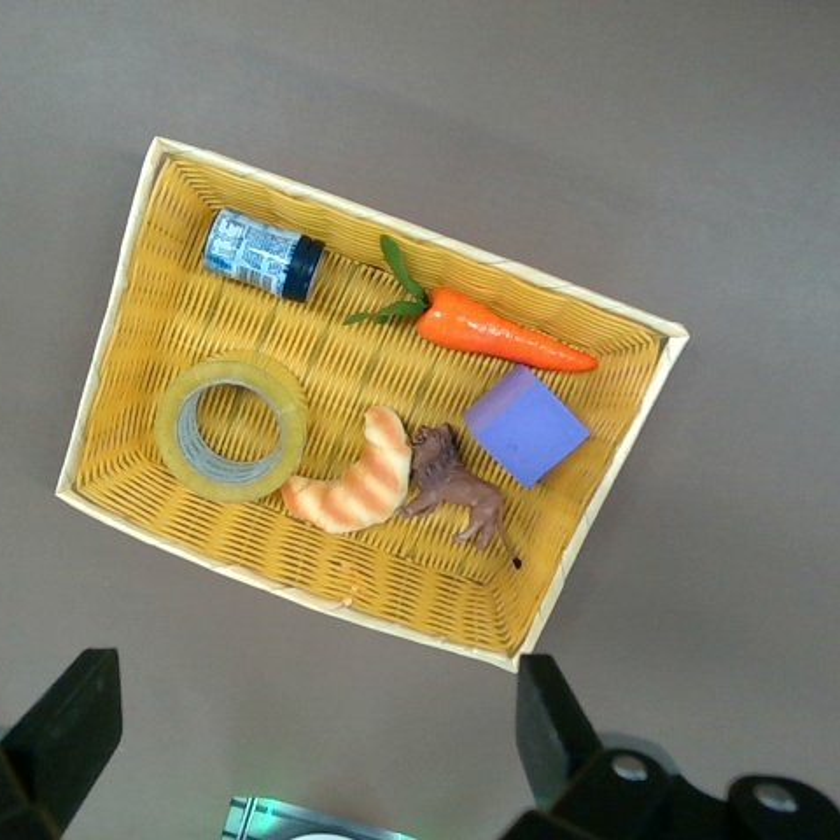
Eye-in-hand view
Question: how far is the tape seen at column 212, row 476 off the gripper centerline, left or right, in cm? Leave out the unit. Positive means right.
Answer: -10.6

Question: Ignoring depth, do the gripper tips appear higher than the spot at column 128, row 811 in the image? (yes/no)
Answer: Yes.

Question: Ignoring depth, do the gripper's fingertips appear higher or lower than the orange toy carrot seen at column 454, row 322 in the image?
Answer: Lower.

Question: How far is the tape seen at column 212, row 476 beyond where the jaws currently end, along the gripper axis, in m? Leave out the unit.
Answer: 0.355

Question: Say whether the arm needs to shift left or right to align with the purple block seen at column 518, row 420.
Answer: right

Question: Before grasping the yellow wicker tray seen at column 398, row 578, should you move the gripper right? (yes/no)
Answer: Yes.

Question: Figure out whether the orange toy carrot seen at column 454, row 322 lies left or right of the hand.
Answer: right

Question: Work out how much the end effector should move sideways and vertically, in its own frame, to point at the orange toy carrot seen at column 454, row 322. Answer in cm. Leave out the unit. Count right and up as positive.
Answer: 7.5, 9.3

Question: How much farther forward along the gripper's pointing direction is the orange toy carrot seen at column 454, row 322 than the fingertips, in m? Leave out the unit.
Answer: 0.343

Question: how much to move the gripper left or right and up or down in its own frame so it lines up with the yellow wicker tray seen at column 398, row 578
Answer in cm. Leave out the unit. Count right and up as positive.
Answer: 3.7, -11.4

